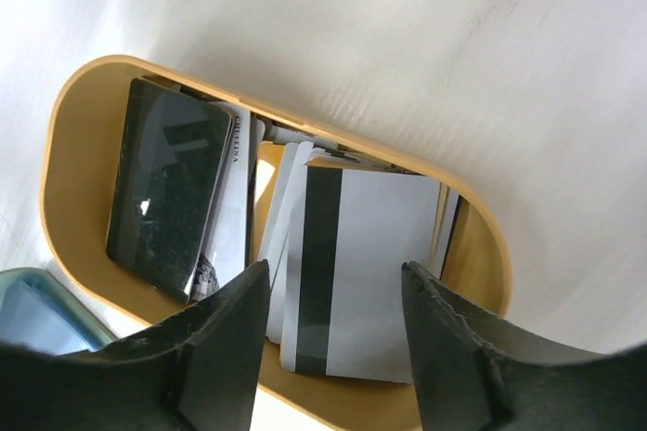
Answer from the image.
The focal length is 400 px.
Q1. Swiping the black card @ (166, 199) away from the gripper: left or right, from the camera's view?
A1. left

Q2. After mirroring the image top-to-bottom, is the oval light-wood tray @ (68, 166) on the right or left side?
A2. left

